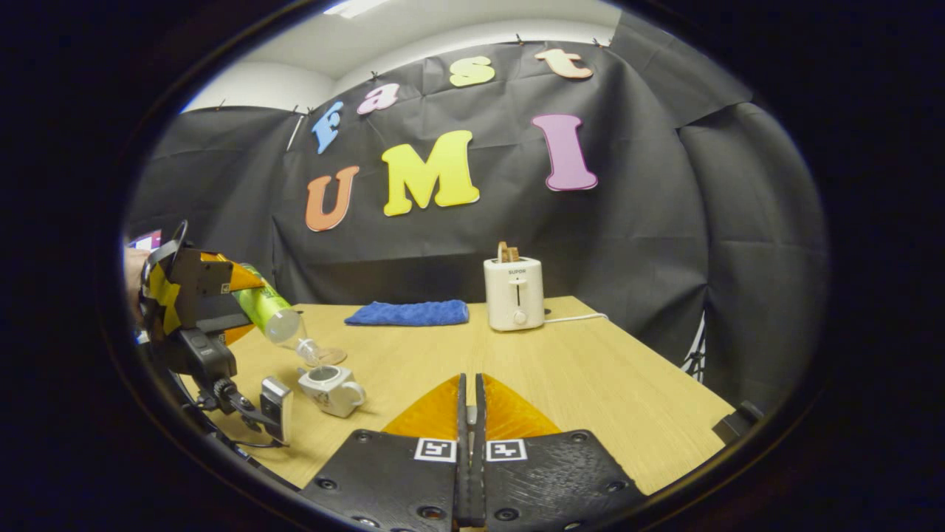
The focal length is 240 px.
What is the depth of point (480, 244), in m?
0.727
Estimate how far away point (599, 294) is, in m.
0.658
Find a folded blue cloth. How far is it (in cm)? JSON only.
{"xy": [408, 312], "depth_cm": 64.5}
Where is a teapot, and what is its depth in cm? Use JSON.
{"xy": [330, 389], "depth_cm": 18.9}
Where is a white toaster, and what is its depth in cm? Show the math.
Position in the image: (514, 293)
Opposite edges: (485, 295), (542, 291)
Size in the image = sqrt((542 - 485)^2 + (295 - 291)^2) = 57 px
Real size: about 12.3 cm
Distance = focal length * real size / size in the image = 240 * 12.3 / 57 = 51.8 cm
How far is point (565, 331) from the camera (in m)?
0.463
